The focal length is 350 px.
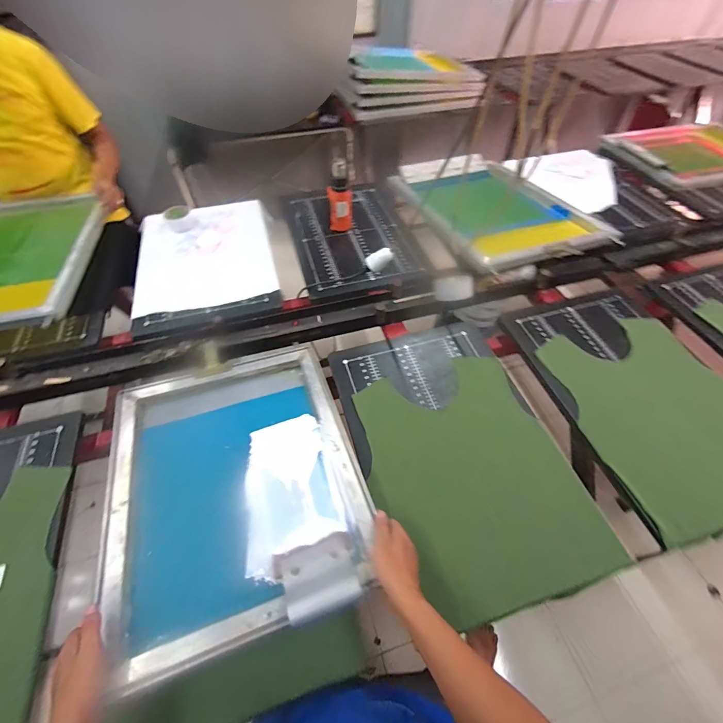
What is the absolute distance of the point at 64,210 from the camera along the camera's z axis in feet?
3.919

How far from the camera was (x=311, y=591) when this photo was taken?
491 millimetres

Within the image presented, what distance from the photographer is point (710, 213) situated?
1180mm

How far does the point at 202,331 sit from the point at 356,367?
1.283 feet

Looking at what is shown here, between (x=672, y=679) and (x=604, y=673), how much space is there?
19.1cm

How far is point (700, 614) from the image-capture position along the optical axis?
110.9cm

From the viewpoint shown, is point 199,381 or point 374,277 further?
point 374,277

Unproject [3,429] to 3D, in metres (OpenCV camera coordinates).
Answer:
(-0.758, 0.144, 0.748)

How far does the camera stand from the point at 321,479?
64.7 cm

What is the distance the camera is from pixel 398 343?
889 mm

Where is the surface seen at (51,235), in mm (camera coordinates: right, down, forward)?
(-1021, -416, 1164)

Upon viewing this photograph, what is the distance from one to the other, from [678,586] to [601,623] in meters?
0.284

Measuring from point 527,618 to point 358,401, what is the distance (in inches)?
40.09

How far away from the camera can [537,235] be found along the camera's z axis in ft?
3.902

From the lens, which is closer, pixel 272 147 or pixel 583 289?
pixel 583 289

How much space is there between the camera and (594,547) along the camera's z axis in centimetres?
62.0

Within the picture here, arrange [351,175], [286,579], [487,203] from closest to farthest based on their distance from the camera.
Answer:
[286,579], [487,203], [351,175]

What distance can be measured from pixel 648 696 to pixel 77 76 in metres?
3.224

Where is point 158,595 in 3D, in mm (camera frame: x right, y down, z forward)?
(-302, 348, 524)

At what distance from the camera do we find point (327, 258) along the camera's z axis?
1.086 metres

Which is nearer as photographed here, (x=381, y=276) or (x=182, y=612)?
(x=182, y=612)

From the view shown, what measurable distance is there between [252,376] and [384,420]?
31.4 centimetres

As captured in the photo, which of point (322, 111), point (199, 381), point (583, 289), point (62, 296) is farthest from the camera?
point (322, 111)
